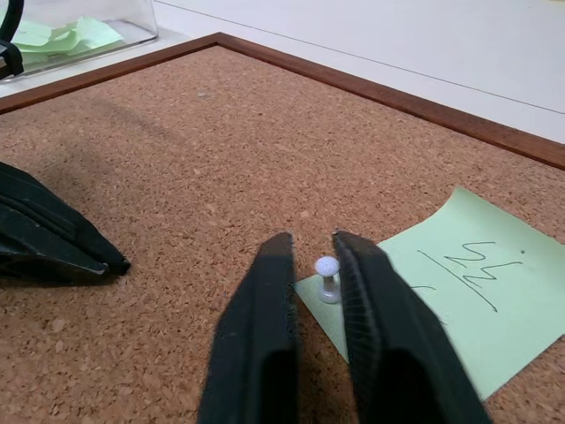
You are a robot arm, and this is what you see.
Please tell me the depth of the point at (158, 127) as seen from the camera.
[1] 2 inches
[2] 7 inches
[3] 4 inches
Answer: 2
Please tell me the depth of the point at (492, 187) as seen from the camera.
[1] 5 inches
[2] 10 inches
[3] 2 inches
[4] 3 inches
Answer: 1
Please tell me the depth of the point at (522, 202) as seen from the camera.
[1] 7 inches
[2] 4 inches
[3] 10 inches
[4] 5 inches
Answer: 4
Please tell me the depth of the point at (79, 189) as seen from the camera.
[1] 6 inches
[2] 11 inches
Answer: 1
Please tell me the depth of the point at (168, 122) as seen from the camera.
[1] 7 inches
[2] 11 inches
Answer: 1
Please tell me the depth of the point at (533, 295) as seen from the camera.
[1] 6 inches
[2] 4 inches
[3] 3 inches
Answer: 2
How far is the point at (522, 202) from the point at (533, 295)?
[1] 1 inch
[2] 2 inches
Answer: 2
